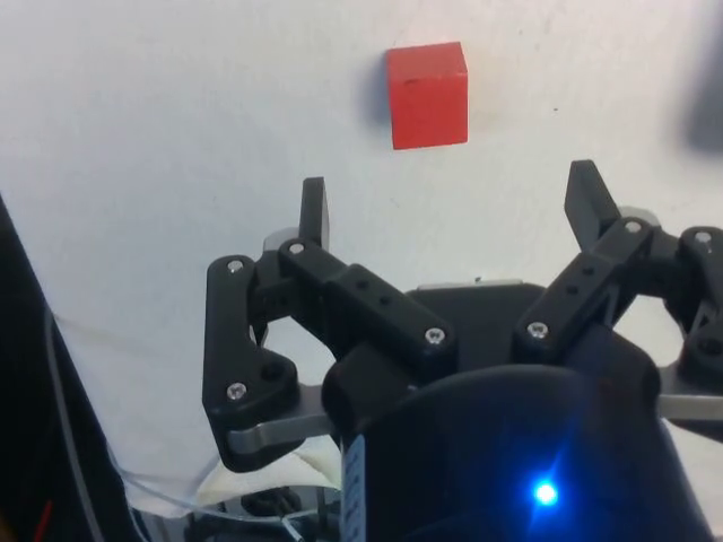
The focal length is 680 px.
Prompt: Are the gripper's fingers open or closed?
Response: The gripper's fingers are open.

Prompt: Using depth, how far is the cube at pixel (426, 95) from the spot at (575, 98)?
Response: 0.124 metres

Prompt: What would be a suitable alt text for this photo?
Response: A black robotic gripper with a glowing blue light reaches toward a red block on a white surface.

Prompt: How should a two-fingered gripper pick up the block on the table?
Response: Grip it by two opposite sides

